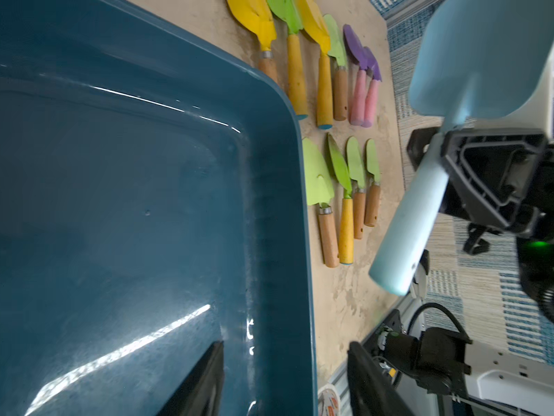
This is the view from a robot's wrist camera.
The left/right displacement of the box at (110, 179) relative to the tool tip is 131 millimeters left.
Judging by the wrist camera, the tool tip reaches alignment with the box by moving up.
Aligning the TCP with the handle requires a shift to the right.
The scene depth at the handle is 153 millimeters.
On the wrist cam picture, the handle is away from where the fingers aim, vertically, by 7 millimeters up.
Depth-wise, along the approach, the box lies in front of the fingers by 97 millimeters.
